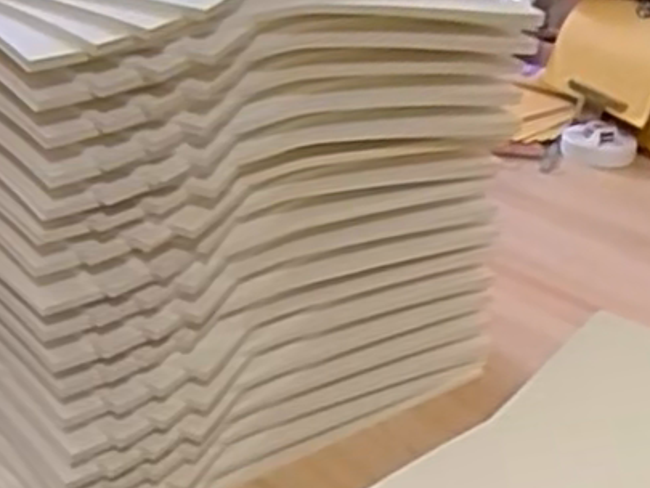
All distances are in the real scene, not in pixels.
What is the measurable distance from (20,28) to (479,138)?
329 millimetres

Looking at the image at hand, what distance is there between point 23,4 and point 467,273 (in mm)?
397

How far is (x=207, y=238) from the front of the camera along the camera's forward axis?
56.5 cm

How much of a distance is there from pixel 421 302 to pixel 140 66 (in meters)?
0.327

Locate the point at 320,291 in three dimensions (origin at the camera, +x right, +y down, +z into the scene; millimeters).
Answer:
(-3, 31, 666)

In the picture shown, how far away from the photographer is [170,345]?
0.581m

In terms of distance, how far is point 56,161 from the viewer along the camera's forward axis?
19.28 inches

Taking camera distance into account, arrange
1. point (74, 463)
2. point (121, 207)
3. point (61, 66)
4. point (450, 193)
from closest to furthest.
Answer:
point (61, 66) < point (121, 207) < point (74, 463) < point (450, 193)

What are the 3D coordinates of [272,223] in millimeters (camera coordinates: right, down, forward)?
(-33, -12, 613)

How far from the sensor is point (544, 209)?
111.9cm

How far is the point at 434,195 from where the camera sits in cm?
70.1

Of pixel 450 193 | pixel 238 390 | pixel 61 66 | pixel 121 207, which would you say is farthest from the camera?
pixel 450 193

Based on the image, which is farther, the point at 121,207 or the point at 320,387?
the point at 320,387

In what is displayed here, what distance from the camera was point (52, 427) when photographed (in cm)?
57.2

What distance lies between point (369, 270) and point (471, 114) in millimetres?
127

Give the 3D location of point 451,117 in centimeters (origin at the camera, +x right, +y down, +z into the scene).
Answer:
(8.5, -8.5, 66.8)

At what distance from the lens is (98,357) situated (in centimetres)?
55.9

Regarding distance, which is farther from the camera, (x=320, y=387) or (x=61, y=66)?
(x=320, y=387)

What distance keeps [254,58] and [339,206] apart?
143 mm

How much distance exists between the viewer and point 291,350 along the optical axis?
66.6 centimetres

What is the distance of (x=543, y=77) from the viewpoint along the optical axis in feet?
4.402

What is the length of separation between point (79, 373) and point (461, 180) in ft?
0.999
